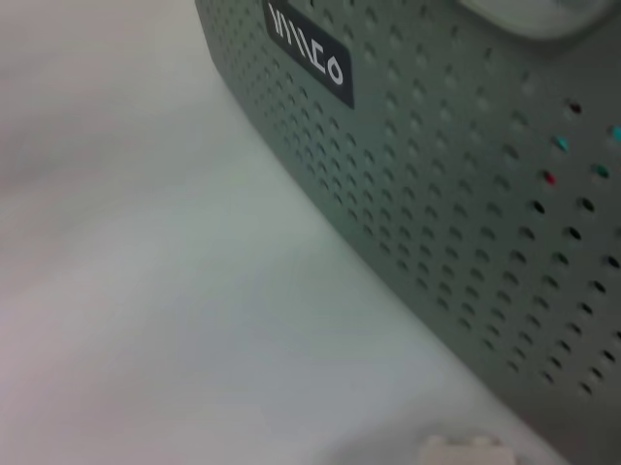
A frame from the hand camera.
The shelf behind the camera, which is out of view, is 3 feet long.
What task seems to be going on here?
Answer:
It may be picking up toy bricks and putting them in a bin, though the photo doesn't show this for certain.
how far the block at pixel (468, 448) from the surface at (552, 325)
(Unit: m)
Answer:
0.067
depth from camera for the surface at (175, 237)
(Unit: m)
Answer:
0.277
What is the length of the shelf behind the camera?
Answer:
The shelf behind the camera is 3 feet long.
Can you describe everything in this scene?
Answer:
A dark grey-green container with rows of small holes and a black label sits on a smooth, pale surface. A small part of a whitish block with studs on top shows at the bottom edge. A few spots of red and teal can be seen through the holes.
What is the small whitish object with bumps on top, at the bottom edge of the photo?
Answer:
What looks like a toy building brick
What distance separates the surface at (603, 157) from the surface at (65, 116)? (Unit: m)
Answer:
0.298
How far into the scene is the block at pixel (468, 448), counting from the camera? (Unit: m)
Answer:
0.201
